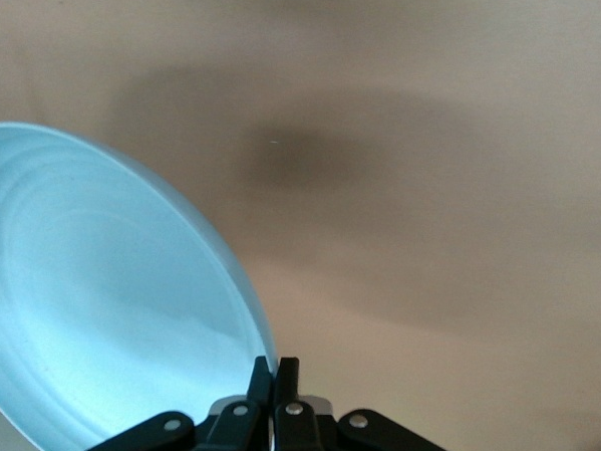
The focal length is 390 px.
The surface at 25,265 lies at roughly 198 mm from the camera.
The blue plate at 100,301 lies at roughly 200 mm from the camera.
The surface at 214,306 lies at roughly 171 mm from the camera.
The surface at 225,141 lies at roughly 308 mm from the camera.
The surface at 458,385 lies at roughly 397 mm from the camera.
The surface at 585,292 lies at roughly 299 mm from the camera.
